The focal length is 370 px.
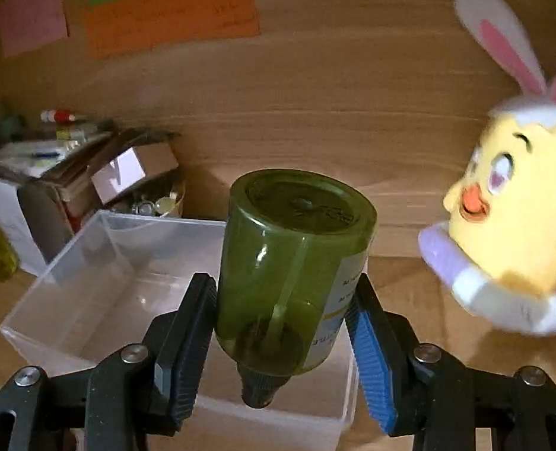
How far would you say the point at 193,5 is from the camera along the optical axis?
305 mm

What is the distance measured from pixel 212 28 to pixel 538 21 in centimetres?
31.3

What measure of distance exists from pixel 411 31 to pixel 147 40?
0.27m

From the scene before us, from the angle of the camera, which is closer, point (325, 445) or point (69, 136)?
point (325, 445)

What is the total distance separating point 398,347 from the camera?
81 mm

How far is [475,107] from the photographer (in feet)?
0.98

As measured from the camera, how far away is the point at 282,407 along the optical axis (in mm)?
247

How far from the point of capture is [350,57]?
30.6 cm

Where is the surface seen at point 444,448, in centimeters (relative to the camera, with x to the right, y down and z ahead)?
(2.9, 4.0, 5.2)

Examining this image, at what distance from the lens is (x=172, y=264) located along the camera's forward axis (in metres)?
0.36

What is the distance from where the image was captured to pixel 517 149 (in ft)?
0.69

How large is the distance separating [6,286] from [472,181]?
0.53 m

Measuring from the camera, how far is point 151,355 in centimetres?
8.1

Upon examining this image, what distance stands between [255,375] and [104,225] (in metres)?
0.29

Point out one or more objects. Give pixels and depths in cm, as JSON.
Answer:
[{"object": "dark green spray bottle", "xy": [293, 268], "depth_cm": 9.3}]

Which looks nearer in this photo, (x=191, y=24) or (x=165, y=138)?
(x=191, y=24)

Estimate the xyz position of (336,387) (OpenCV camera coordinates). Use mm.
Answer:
(43, 120, 248)
